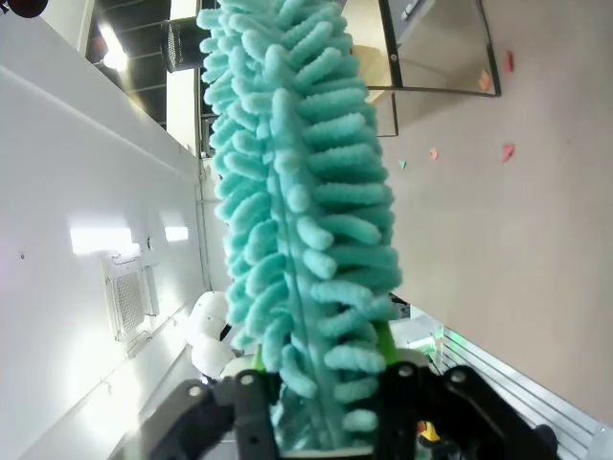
camera to pixel x=25, y=191 distance pls
5.2 ft
Depth to pixel x=183, y=51, please.
1.9 ft
Find which of the duster @ x=298, y=192 and pixel x=508, y=309 lies farther from the camera.
Pixel x=508, y=309
Give the depth of pixel x=55, y=141 relative to the camera.
6.1 ft
